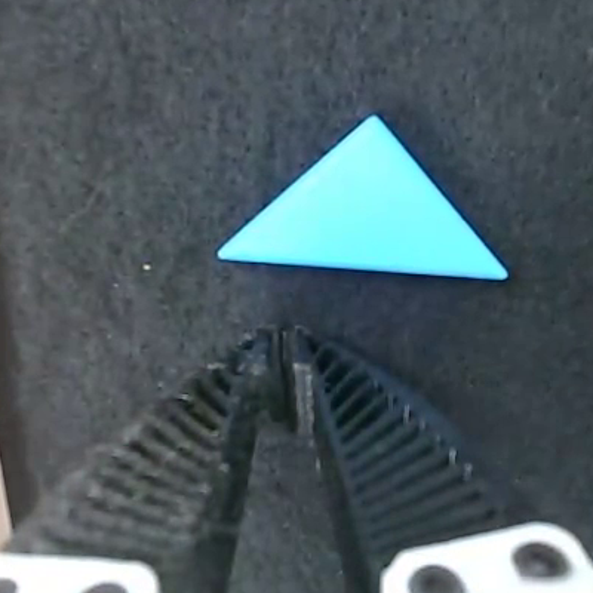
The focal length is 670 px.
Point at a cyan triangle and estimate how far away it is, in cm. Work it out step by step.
Location: (366, 208)
Endpoints: (362, 269), (373, 116)
Apparent size = √((373 − 362)² + (269 − 116)²) = 153 px
Real size ≈ 2.4 cm
Distance = focal length × real size ÷ apparent size = 670 × 2.4 ÷ 153 = 10.5 cm
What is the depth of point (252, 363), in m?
0.112
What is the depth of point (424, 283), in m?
0.120
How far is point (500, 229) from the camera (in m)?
0.117
